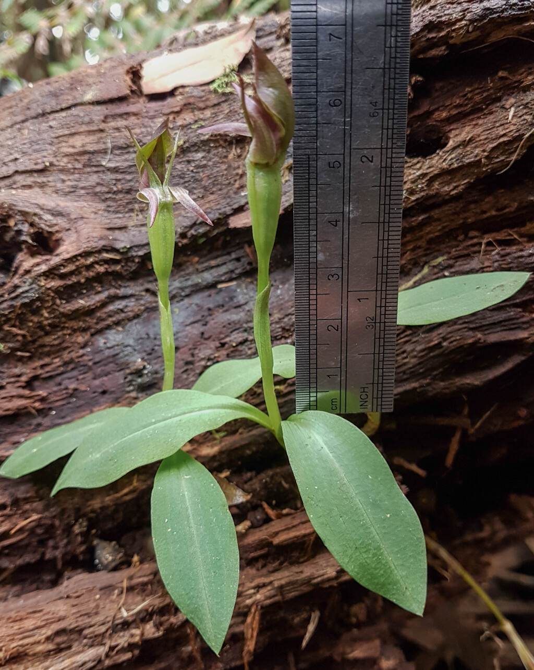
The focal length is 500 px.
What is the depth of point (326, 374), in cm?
10.2
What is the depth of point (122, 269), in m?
0.135
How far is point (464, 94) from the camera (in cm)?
12.5
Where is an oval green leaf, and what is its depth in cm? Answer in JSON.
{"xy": [150, 435], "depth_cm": 9.6}
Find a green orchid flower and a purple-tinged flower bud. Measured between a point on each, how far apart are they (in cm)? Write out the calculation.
Green orchid flower: at (162, 223), depth ≈ 10.5 cm
Purple-tinged flower bud: at (263, 113), depth ≈ 7.8 cm
Difference across the image ≈ 2.4 cm
Depth difference = 10.5 - 7.8 = 2.7 cm
Total distance = sqrt(difference across the image^2 + depth difference^2) = sqrt(2.4^2 + 2.7^2) = 3.6 cm
